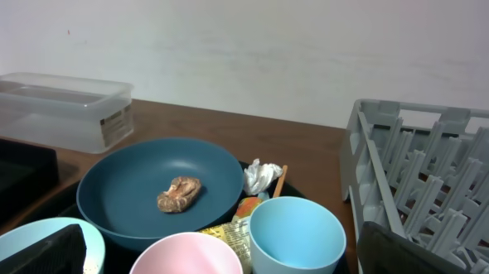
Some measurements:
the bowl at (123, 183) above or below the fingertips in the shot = Above
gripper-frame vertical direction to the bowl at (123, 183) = Down
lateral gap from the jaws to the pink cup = Left by 3 centimetres
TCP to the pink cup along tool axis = 8 centimetres
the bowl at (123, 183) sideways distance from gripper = Left by 14 centimetres
